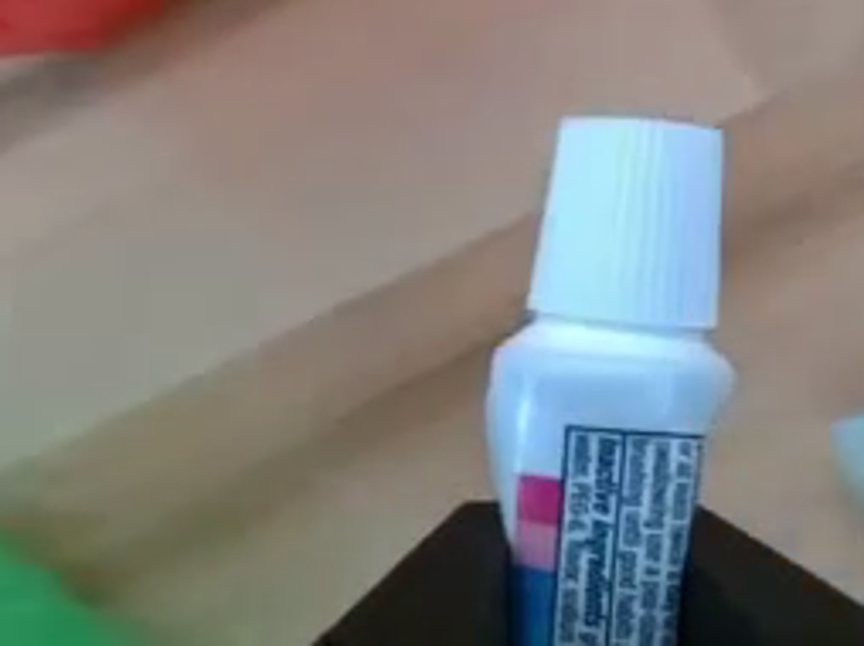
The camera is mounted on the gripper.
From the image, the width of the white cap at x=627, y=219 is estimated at 0.6 inches.
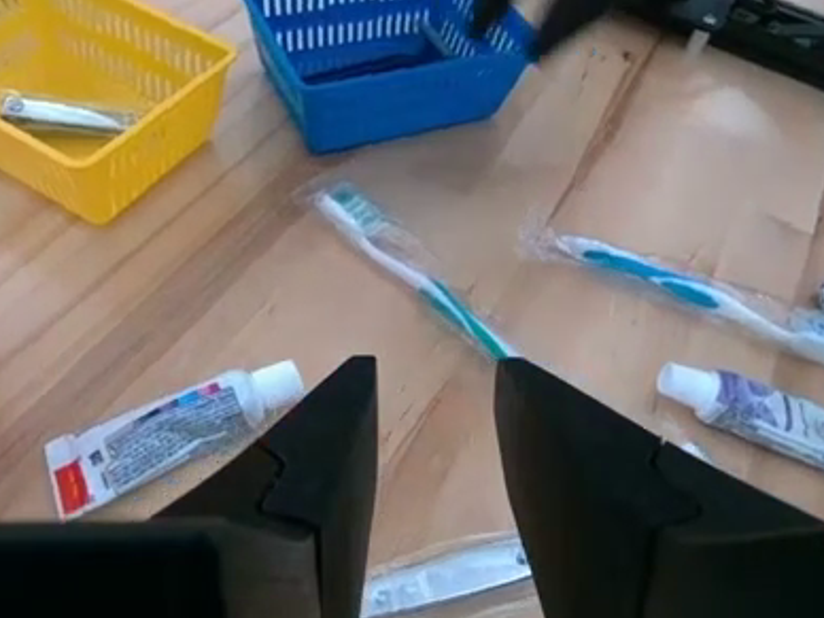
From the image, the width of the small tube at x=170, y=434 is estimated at 1.1 inches.
